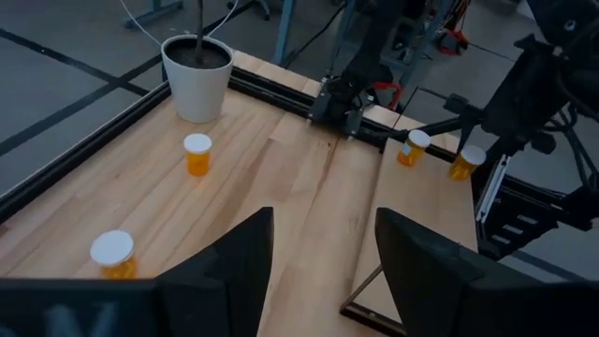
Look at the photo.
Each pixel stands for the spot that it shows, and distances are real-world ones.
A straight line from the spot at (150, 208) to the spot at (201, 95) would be 23.7cm long.
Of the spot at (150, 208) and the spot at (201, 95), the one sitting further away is the spot at (201, 95).
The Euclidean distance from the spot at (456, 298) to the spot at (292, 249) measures 45.0cm.
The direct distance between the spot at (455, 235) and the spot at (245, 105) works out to 53.0cm.
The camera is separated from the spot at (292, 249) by 49.7cm.
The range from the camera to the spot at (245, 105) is 73.2cm.
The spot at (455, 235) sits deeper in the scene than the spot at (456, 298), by 48.3cm.
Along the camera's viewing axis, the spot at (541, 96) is 46.9cm out.
